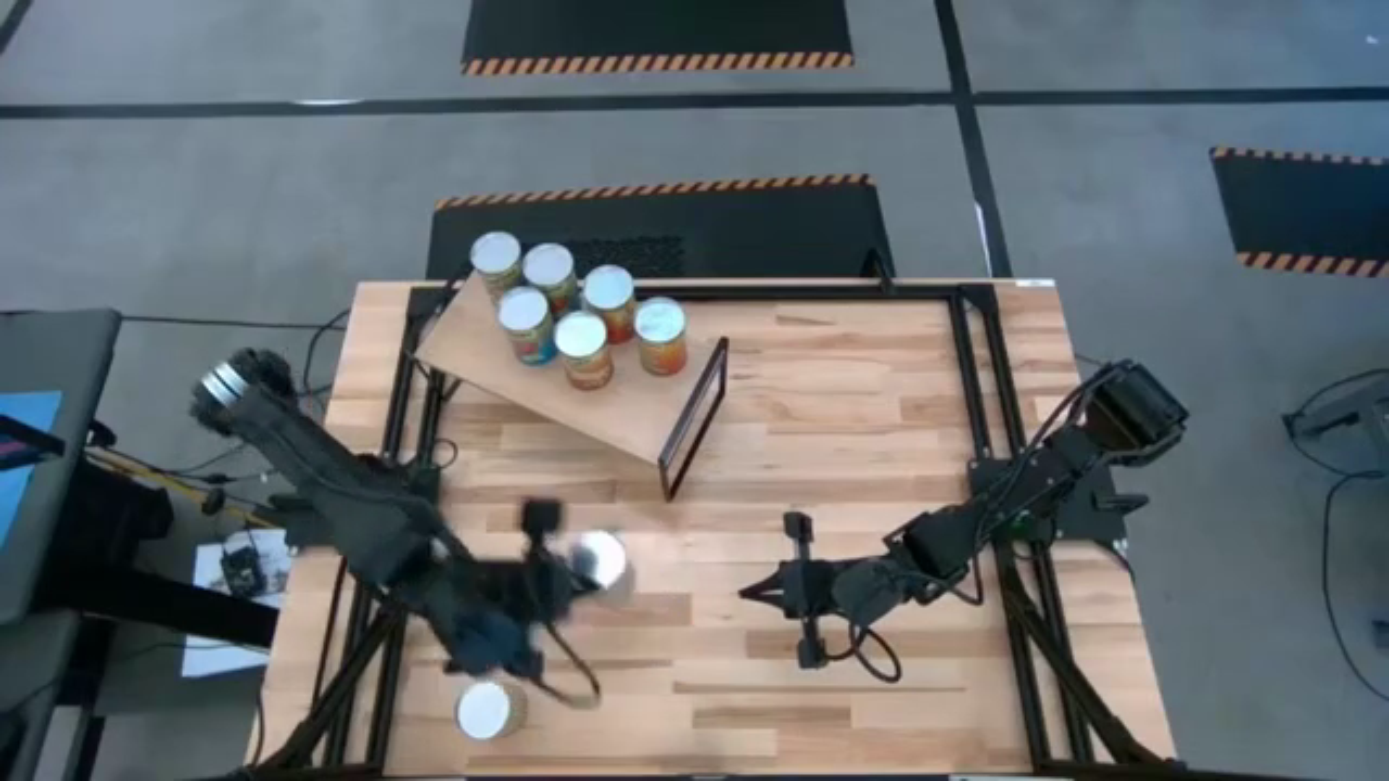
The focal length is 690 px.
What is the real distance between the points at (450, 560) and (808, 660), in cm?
41.1
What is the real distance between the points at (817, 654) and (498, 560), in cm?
37.1
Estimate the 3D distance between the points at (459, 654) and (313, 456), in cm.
22.1
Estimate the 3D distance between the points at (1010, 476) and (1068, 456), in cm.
6.0
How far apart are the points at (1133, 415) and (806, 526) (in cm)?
36.7
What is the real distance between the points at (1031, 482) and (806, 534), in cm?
26.4
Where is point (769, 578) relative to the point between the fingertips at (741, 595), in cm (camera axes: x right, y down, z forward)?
3.3, -2.8, -2.4
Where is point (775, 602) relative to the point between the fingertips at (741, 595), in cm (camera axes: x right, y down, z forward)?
3.9, -0.3, -3.8
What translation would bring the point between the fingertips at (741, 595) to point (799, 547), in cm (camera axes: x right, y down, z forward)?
7.1, -6.5, -2.0
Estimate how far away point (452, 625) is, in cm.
56.7
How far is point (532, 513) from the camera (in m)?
0.726
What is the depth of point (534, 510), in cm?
72.3
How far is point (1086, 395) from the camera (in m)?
0.679
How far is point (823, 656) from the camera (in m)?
0.800
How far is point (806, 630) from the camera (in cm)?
80.4
